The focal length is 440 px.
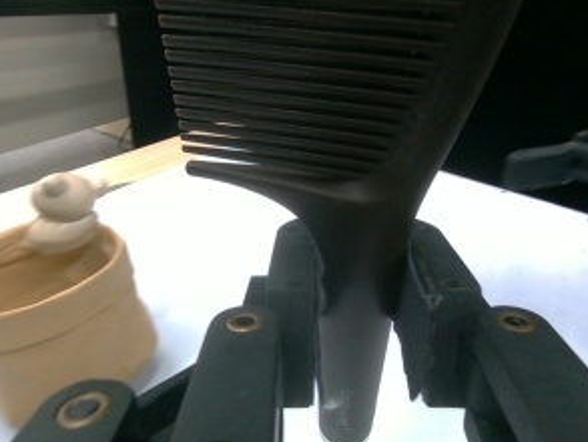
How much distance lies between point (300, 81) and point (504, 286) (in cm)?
31.6

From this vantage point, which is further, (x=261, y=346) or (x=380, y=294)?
(x=380, y=294)

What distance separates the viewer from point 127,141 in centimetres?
178.4

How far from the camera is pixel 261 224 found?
0.380m

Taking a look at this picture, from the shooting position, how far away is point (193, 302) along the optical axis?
0.291 meters

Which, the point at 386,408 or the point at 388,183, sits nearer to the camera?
the point at 388,183

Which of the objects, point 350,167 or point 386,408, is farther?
point 386,408

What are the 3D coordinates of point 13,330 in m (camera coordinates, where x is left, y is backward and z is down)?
(0.108, -0.170, 0.042)

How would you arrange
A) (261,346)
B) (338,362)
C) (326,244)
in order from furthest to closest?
(338,362) → (326,244) → (261,346)

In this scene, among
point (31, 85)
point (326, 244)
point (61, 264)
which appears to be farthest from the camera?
point (31, 85)

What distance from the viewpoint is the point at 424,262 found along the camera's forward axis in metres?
0.084

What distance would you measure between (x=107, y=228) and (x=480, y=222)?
0.339 m

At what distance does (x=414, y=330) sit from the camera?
8.3 cm

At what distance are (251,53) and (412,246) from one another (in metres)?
0.050

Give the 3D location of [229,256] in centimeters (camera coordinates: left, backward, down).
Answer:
(4.9, -33.7, 2.7)

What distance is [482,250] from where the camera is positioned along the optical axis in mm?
375

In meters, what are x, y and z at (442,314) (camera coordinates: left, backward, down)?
(-0.025, -0.072, 0.016)

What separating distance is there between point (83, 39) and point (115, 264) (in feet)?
4.983

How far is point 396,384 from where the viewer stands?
246mm

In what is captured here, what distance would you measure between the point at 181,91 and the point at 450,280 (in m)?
0.059

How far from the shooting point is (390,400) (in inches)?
9.29

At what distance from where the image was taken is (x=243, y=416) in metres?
0.051
